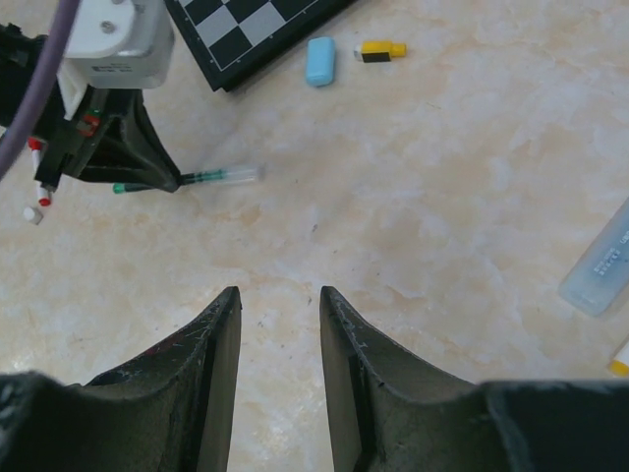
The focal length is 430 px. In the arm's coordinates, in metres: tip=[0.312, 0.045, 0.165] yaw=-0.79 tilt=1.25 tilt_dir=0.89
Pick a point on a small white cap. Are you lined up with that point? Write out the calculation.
Small white cap: pixel (32, 215)
Where the gripper would land if lowered vertically: (361, 347)
Error right in the image: about -0.329 m
Error up in the image: about 0.144 m
Image right, in the arm's axes = (cos(yaw), sin(yaw)) = (cos(-0.79), sin(-0.79)) = (0.704, -0.710)
Image up, in the arm's axes = (-sin(yaw), cos(yaw)) = (0.710, 0.704)
Move = error right * image right + error up * image up = -0.329 * (0.704, -0.710) + 0.144 * (0.710, 0.704) = (-0.129, 0.335) m
Goal = tip + move = (0.312, 0.045) + (-0.129, 0.335) = (0.183, 0.380) m
Length of the move = sqrt((-0.129)^2 + 0.335^2) = 0.359 m
Lined up (within 0.02 m)? 0.359 >= 0.02, so no
